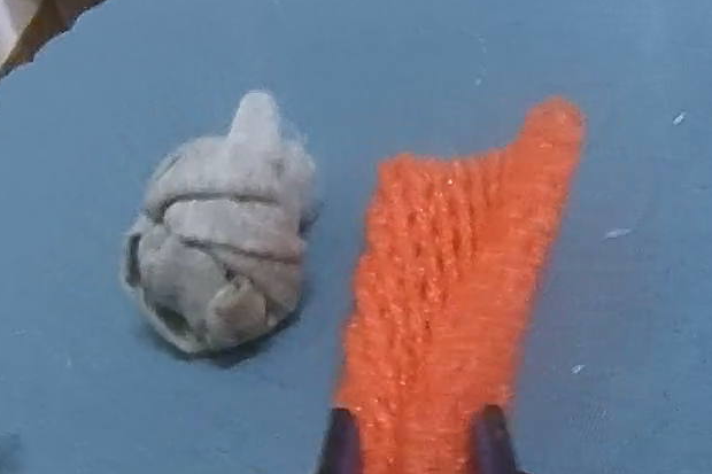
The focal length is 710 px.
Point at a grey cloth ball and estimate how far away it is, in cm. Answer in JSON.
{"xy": [214, 259], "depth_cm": 16.7}
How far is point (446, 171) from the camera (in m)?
0.181
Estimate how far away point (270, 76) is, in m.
0.287
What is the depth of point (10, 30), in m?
1.518
